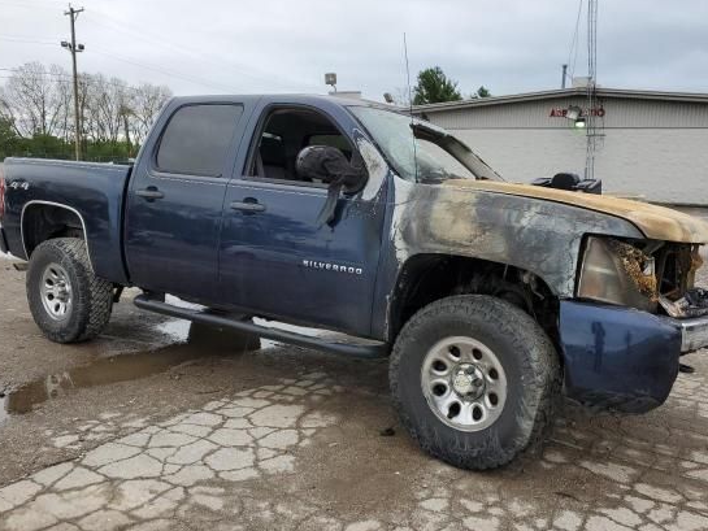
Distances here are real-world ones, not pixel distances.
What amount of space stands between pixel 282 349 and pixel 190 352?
30.4 inches

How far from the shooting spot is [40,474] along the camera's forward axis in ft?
11.2

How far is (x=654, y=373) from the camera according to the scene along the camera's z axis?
313 centimetres

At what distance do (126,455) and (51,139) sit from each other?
2400 inches

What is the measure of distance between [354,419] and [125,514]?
1.62m

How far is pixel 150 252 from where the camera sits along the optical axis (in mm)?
4956

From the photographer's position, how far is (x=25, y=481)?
132 inches

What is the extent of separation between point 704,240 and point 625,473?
130 cm

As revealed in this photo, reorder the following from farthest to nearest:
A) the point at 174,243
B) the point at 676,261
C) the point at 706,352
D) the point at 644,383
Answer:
the point at 706,352 → the point at 174,243 → the point at 676,261 → the point at 644,383

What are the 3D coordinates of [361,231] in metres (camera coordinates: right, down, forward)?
(0.04, -0.19, 3.94)

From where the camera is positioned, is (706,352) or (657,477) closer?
(657,477)

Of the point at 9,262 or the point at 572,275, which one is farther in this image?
the point at 9,262

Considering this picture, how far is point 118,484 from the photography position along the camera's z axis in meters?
3.32

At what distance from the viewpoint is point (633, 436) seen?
13.7ft

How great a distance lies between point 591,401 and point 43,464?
2762 mm

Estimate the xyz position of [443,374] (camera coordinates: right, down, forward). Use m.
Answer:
(0.47, 0.58, 3.65)

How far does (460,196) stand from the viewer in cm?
362

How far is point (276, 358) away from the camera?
5.67 meters

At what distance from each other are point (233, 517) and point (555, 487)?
1.59m

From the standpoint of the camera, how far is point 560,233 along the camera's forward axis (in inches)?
130

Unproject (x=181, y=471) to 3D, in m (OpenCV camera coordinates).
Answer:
(-0.87, 1.04, 3.48)

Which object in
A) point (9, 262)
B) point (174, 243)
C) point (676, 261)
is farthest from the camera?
point (9, 262)
